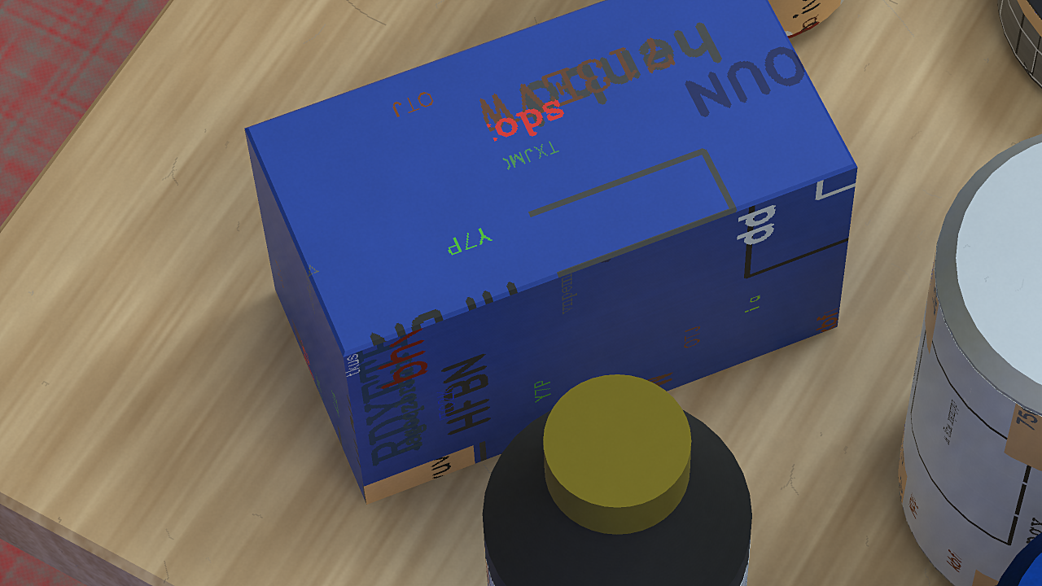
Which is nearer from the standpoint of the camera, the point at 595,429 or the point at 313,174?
the point at 595,429

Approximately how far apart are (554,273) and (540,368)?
0.041 meters

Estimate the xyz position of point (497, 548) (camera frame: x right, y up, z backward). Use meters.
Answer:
(-0.005, -0.054, -0.682)

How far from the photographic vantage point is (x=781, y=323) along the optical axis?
0.785 m

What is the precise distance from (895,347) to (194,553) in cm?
17.8

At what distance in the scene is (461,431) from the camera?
76.6 centimetres

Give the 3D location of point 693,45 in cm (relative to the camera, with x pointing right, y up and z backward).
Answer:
(4.0, 5.7, -74.8)

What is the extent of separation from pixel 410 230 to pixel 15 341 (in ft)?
0.426

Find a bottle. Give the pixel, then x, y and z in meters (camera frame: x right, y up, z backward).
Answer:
[617,496], at (0.019, -0.041, -0.651)

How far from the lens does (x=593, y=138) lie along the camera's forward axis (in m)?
0.737

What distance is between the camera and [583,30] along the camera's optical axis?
0.751 metres

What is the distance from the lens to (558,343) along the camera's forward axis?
0.747 m

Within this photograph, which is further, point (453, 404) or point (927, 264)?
point (927, 264)

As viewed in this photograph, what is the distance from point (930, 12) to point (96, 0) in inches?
34.64

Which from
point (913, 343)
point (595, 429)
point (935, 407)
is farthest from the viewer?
point (913, 343)

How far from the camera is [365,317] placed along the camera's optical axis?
71.6cm

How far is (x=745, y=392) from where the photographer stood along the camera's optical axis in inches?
31.18

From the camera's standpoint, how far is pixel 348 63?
0.841m
